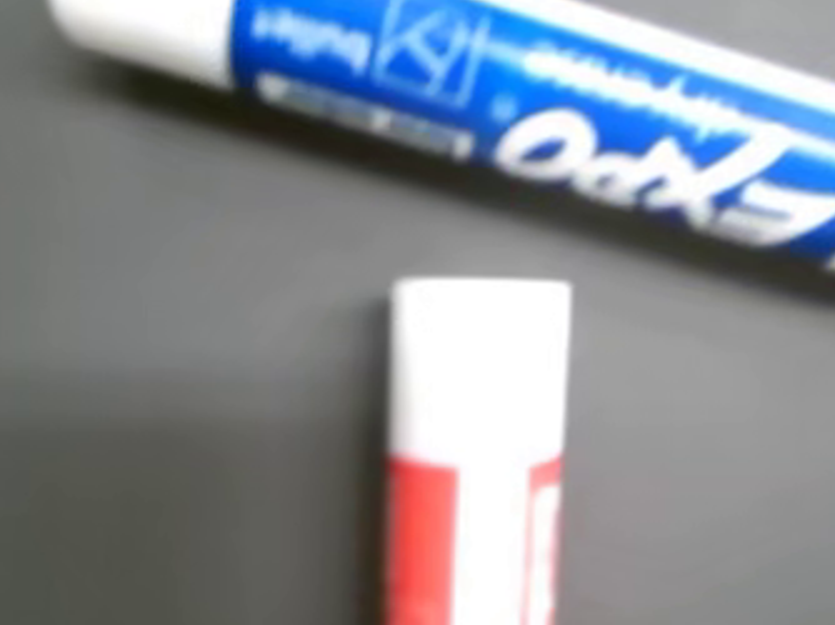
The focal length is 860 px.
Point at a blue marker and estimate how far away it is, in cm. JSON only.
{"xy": [621, 103], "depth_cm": 8.6}
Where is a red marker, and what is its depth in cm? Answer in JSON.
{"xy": [468, 593], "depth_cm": 8.4}
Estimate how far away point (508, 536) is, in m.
0.08
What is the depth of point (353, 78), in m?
0.09
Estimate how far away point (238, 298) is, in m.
0.11
